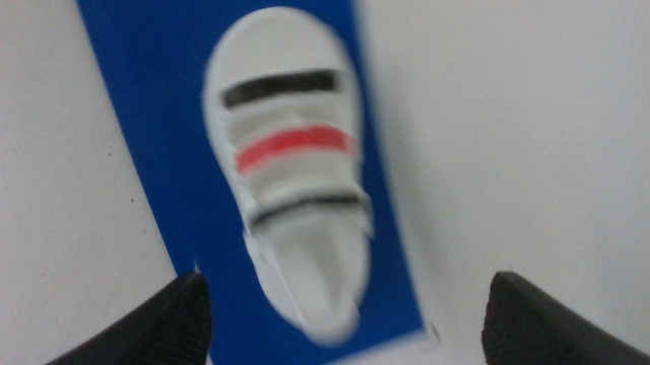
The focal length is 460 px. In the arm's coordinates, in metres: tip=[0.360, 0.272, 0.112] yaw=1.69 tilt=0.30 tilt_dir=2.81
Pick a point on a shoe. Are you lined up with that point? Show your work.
Shoe: pixel (289, 193)
Spot straight below the gripper: (323, 253)
Gap right in the picture ≈ -0.012 m
Gap up in the picture ≈ 0.023 m
Picture right, in the arm's axes = (cos(yaw), sin(yaw)) = (cos(1.69), sin(1.69)) = (-0.119, 0.993)
Picture up, in the arm's axes = (-sin(yaw), cos(yaw)) = (-0.993, -0.119)
Move = gap right · picture right + gap up · picture up = -0.012 · (-0.119, 0.993) + 0.023 · (-0.993, -0.119) = (-0.021, -0.015) m
New position = tip + move = (0.360, 0.272) + (-0.021, -0.015) = (0.339, 0.257) m
Distance to move = √((-0.021)² + (-0.015)²) = 0.026 m
Lined up (within 0.02 m)? 0.026 ≥ 0.02, so no
